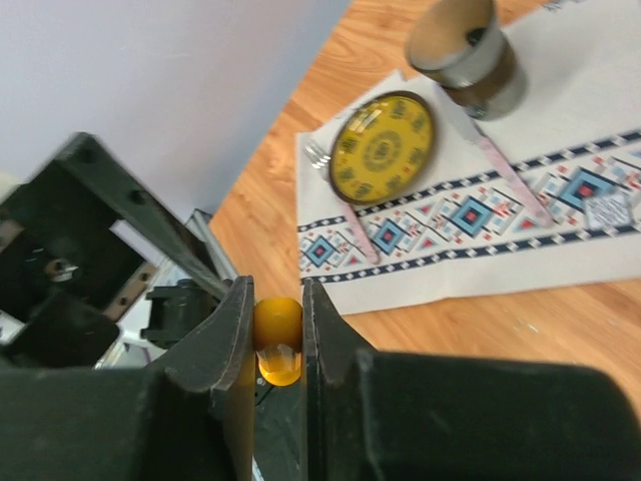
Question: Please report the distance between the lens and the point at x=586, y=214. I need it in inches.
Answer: roughly 14.9 in

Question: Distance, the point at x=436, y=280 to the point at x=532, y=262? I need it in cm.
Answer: roughly 8.7 cm

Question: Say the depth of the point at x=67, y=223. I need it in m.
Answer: roughly 0.223 m

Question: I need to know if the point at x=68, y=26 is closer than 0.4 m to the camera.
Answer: no

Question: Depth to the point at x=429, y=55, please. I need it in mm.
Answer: roughly 404 mm

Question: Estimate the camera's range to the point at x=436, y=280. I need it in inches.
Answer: roughly 17.4 in

